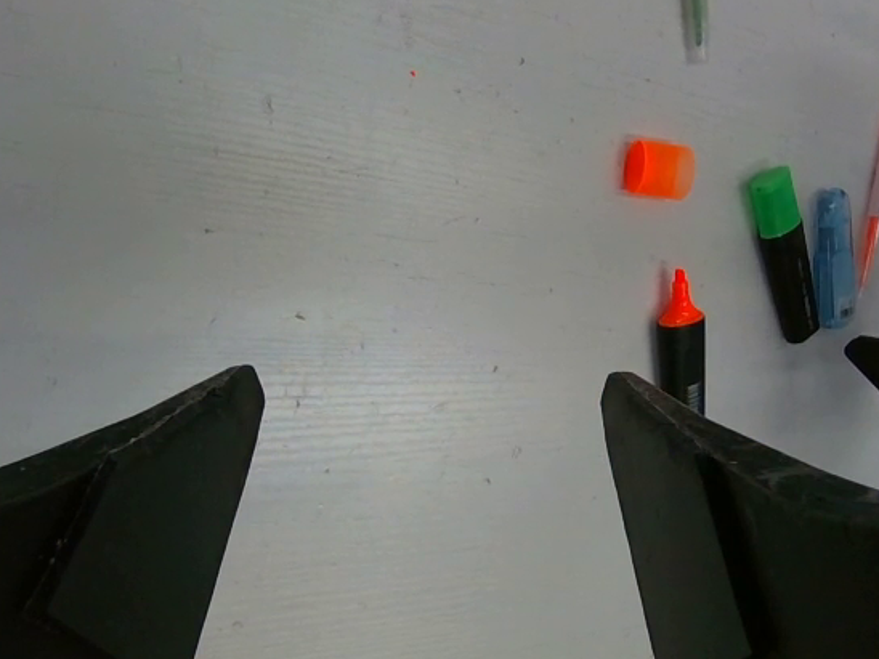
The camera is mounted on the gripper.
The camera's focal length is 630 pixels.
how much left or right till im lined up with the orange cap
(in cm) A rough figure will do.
10 centimeters right
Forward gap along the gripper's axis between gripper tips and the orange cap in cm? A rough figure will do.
16 centimeters
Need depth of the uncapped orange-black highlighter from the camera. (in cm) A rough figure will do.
32 centimeters
